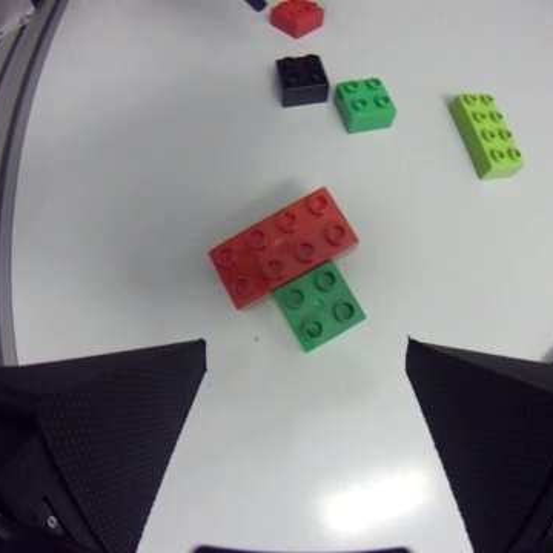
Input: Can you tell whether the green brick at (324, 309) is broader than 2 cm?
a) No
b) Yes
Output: b)
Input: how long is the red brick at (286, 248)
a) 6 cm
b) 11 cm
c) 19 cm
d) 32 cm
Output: a)
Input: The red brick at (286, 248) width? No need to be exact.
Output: 3 cm.
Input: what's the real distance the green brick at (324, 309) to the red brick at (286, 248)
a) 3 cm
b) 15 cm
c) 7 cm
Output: a)
